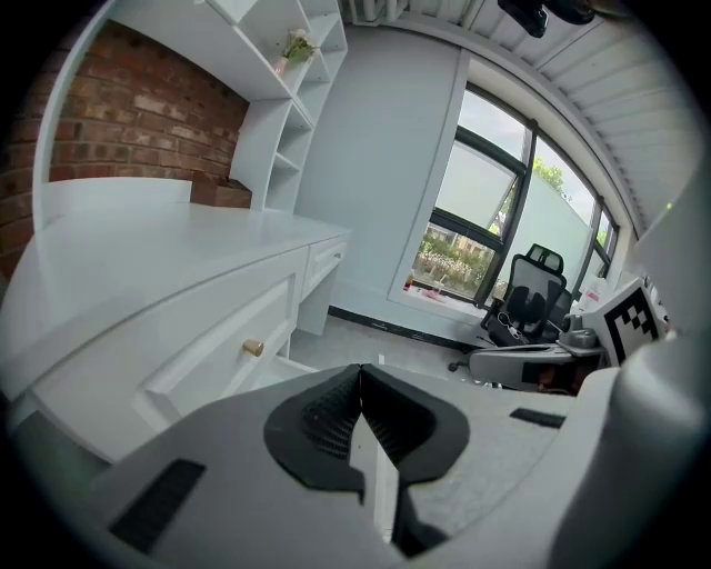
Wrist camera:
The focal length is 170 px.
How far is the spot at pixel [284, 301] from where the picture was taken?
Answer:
0.305 meters
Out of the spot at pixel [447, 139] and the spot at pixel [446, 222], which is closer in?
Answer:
the spot at pixel [447, 139]
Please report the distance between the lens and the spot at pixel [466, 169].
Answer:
1.213 meters
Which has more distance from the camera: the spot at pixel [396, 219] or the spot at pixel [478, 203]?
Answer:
the spot at pixel [478, 203]
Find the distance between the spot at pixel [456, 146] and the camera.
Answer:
1.151 meters
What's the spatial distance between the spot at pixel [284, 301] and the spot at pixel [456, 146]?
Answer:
1.874 meters
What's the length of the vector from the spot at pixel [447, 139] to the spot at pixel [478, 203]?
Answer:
0.713 meters
